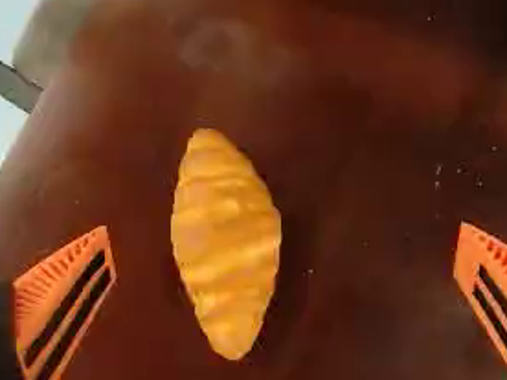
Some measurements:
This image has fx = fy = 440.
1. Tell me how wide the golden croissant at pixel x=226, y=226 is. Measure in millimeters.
about 65mm
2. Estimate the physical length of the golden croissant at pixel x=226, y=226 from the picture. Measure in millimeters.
about 134mm
